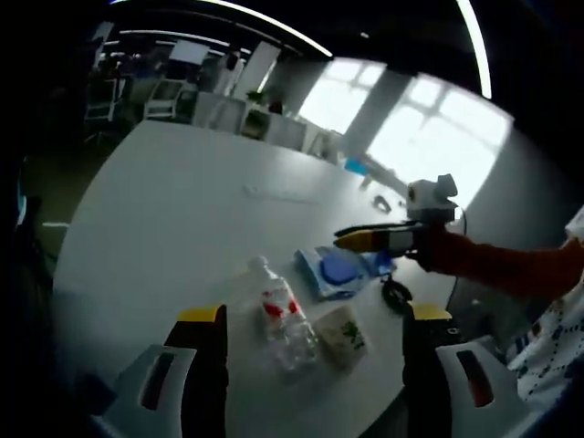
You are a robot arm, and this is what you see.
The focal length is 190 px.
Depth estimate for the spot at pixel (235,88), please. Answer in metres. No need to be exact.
about 4.0 m
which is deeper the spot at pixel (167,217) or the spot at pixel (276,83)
the spot at pixel (276,83)
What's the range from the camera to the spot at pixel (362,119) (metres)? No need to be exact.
about 2.9 m
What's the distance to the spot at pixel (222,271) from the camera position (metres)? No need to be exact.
about 0.3 m
